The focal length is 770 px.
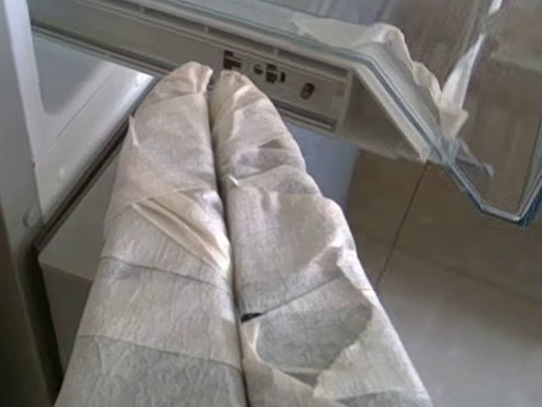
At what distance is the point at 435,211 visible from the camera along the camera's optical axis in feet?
4.671

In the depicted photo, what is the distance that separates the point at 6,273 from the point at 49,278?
0.021m

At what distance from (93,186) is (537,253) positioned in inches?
44.95

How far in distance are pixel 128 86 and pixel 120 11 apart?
0.097m

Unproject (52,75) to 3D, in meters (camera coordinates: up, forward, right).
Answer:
(0.060, 0.352, -0.103)

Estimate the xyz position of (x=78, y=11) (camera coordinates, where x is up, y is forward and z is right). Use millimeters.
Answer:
(85, 329, -85)

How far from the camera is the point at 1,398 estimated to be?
459mm

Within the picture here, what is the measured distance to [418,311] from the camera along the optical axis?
4.244ft

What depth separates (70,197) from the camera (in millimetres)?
384

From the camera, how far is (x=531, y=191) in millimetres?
323

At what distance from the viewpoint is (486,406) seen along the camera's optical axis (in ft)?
3.971

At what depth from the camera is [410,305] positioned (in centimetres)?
129.6

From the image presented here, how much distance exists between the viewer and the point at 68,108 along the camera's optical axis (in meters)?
0.359

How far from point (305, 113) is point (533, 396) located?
102.4 centimetres

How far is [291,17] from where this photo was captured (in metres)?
0.308

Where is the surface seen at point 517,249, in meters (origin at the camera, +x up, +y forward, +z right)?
(-0.075, 1.395, 0.407)
